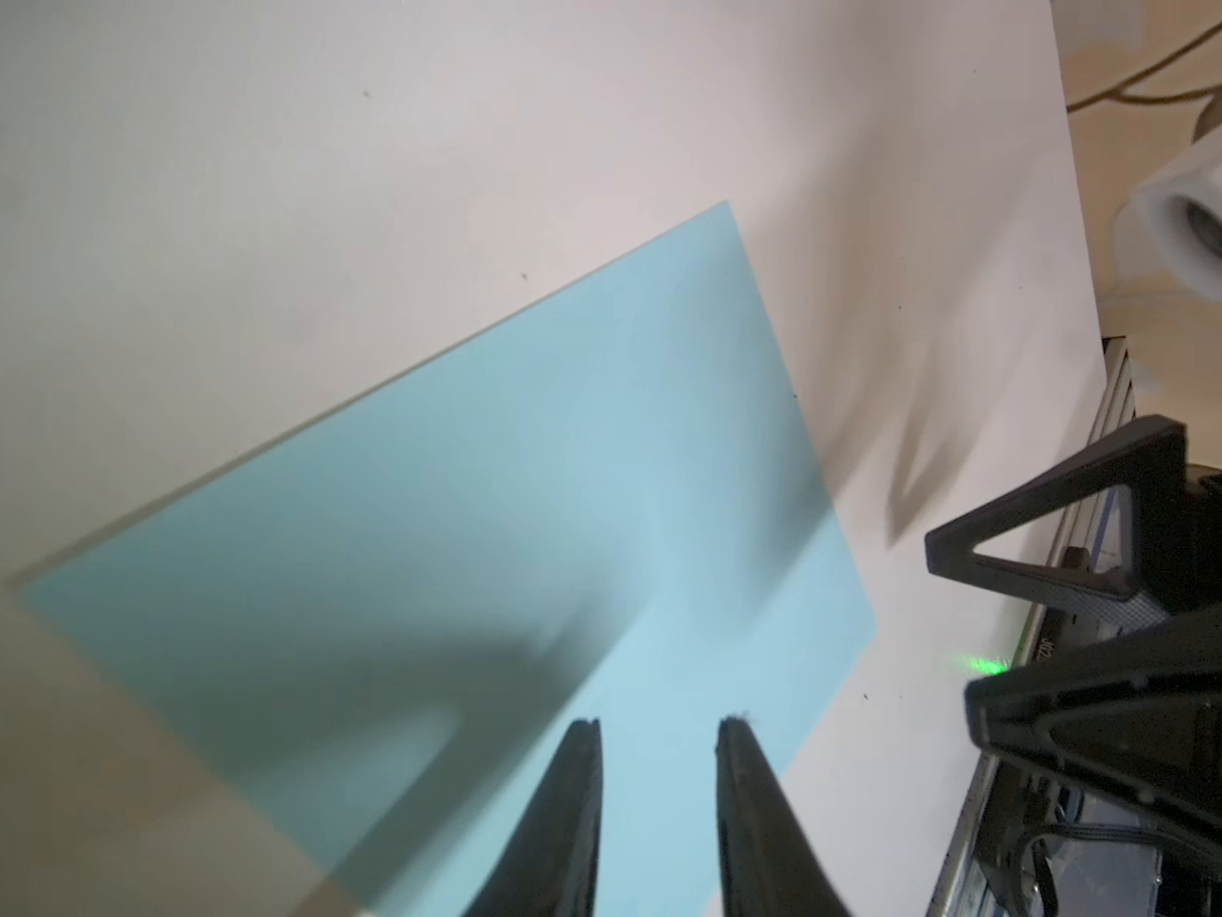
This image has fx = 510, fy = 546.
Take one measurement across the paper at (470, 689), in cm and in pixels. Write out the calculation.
True span ≈ 15.0 cm
Opposite edges: (253, 807), (829, 496)
Span in the image = √((829 − 253)² + (807 − 496)²) = 655 px
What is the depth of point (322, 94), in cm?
7.9
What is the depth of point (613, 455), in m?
0.114
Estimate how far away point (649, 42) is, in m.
0.117
